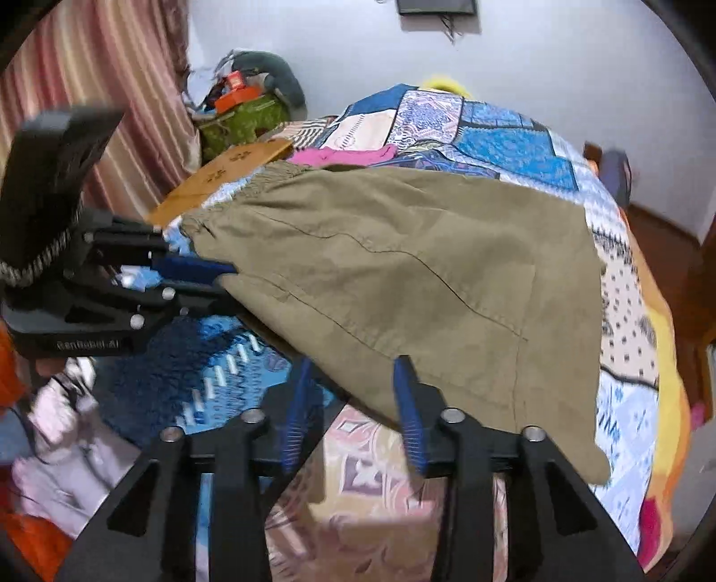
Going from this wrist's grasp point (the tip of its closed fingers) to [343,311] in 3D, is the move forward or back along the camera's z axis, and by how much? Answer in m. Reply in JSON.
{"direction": "forward", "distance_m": 0.025}

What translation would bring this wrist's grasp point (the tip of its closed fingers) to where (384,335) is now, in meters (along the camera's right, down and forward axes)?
(0.017, -0.016, 0.019)

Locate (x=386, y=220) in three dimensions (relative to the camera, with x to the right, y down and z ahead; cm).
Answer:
(3.0, -6.2, 21.9)

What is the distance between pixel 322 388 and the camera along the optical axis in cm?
13.7

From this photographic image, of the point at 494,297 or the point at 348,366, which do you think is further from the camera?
the point at 494,297

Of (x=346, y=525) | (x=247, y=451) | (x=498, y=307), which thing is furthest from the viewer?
(x=498, y=307)

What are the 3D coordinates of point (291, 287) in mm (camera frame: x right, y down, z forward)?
(-35, -5, 165)

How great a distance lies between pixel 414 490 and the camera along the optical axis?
98mm

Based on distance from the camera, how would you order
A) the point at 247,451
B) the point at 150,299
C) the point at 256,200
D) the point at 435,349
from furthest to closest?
1. the point at 256,200
2. the point at 435,349
3. the point at 150,299
4. the point at 247,451

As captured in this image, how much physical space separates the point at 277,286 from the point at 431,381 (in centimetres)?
10.5

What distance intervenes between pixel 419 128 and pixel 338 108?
119.5 cm

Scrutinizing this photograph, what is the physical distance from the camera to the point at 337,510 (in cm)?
9.3

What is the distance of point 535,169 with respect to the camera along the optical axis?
36.1 centimetres

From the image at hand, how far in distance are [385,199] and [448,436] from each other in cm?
20.8

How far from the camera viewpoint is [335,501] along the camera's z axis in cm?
9.6

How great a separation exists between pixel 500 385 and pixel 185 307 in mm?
177

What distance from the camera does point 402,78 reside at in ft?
3.781

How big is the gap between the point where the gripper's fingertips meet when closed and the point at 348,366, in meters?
0.006

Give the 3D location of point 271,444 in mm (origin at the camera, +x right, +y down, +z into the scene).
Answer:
(-22, 42, 69)

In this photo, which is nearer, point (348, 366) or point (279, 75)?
point (348, 366)

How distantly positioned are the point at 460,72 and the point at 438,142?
108.5 centimetres

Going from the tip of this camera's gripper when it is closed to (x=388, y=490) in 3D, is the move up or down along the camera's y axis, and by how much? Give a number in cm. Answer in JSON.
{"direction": "down", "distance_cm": 4.8}

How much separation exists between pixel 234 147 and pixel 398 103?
670mm

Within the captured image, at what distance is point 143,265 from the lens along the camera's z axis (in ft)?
0.473

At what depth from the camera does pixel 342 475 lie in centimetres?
10.4

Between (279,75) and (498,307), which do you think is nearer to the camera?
(498,307)

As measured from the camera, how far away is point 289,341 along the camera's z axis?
14.3 centimetres
